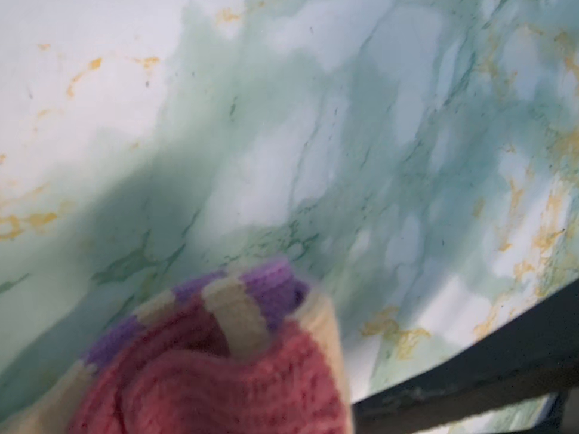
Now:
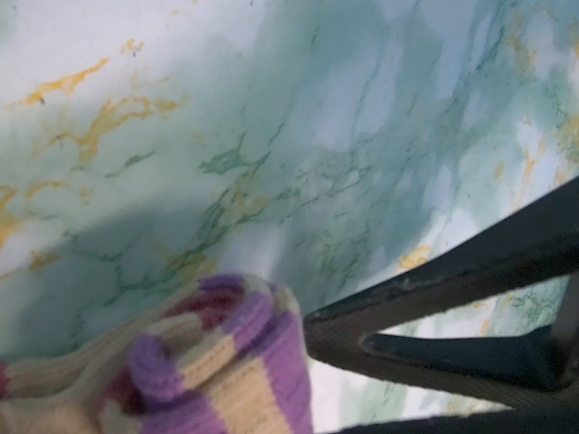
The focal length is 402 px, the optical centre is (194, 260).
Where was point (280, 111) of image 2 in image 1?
[195, 198]
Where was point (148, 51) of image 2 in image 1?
[12, 163]
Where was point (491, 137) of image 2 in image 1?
[467, 174]
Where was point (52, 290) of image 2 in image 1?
out of view
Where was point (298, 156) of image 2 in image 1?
[222, 242]
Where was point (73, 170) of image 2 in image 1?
out of view
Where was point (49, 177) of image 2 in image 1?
out of view
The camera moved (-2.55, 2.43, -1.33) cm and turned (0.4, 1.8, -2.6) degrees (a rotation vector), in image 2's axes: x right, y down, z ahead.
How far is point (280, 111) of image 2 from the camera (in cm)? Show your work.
Same point in image 1: (195, 198)
Lens distortion: small, but non-square pixels can throw off triangulation
Depth by eye ≈ 10.9 cm
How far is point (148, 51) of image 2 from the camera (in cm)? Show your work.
Same point in image 1: (12, 163)
Lens distortion: small, but non-square pixels can throw off triangulation
Depth by eye ≈ 8.7 cm
